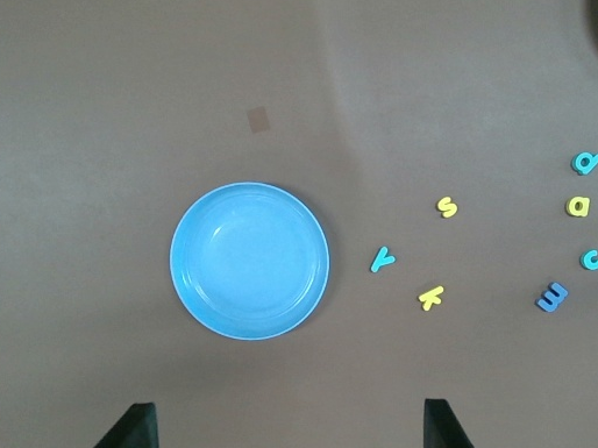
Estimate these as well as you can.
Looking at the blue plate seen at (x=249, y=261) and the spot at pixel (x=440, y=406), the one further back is the blue plate seen at (x=249, y=261).
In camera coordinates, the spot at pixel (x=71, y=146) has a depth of 589 mm.
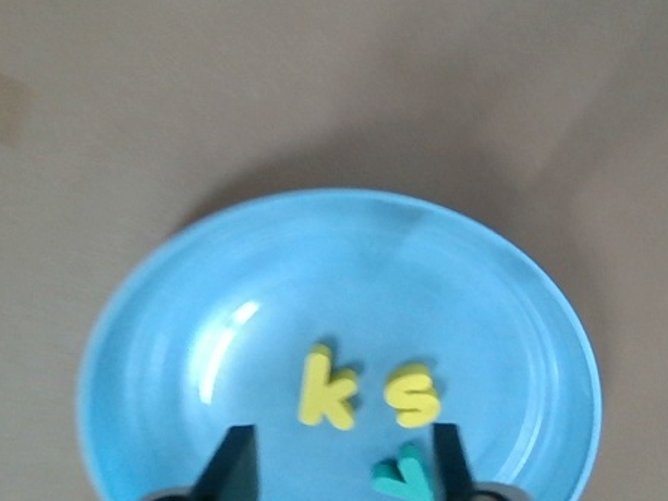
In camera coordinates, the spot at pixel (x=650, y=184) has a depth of 209 mm.
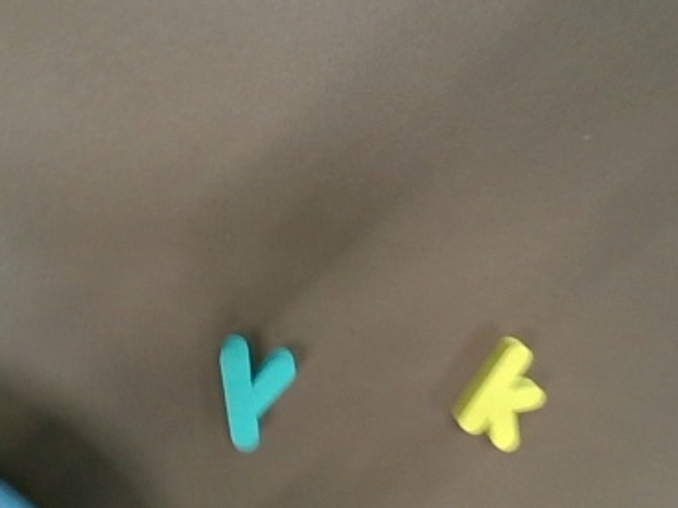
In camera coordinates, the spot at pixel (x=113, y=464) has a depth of 224 mm.
